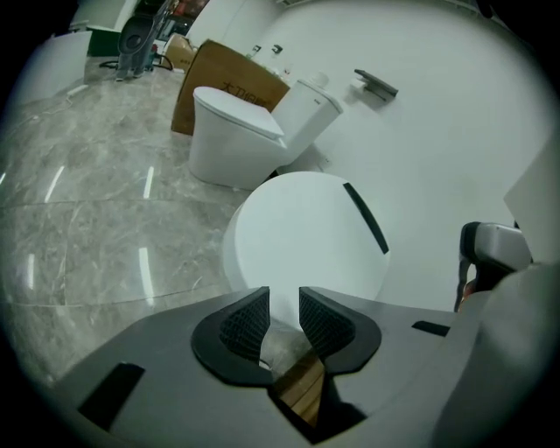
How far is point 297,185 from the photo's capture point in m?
0.280

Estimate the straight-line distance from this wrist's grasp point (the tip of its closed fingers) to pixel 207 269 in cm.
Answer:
48.8

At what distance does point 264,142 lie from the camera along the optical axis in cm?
54.4

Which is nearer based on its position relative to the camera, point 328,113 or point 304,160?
point 328,113

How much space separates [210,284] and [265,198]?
439 millimetres

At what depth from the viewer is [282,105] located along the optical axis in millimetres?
623

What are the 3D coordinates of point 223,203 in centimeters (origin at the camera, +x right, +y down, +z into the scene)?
(-32.0, -10.6, 68.4)

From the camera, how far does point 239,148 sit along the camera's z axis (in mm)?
535

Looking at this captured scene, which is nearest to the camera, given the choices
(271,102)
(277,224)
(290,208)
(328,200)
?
(277,224)

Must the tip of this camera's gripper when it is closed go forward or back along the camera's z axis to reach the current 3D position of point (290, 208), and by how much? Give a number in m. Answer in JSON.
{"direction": "forward", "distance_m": 0.126}

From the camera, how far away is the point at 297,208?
245 mm

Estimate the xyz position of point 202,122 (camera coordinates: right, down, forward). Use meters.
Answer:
(-0.320, -0.407, 0.409)

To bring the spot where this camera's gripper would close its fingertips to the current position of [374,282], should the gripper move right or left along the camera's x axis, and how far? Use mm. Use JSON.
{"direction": "right", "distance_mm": 238}

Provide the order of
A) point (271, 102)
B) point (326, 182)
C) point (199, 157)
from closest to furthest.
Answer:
point (326, 182) → point (199, 157) → point (271, 102)

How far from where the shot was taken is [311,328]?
0.254ft

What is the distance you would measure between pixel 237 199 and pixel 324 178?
0.550m

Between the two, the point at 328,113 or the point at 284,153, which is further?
the point at 284,153

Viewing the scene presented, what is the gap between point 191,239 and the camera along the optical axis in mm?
483

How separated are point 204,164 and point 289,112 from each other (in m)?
0.520

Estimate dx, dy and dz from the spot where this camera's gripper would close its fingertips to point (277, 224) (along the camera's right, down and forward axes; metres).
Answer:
(-0.015, -0.051, 0.094)

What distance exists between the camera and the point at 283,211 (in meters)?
0.224

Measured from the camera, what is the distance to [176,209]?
1.618 ft

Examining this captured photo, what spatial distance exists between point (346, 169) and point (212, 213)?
75.7 centimetres

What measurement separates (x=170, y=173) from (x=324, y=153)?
2.944 feet

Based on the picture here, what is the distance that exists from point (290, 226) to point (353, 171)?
25.33 inches

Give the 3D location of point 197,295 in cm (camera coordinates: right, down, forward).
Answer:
(-30.5, 26.1, 39.4)

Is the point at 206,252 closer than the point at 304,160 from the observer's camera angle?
Yes
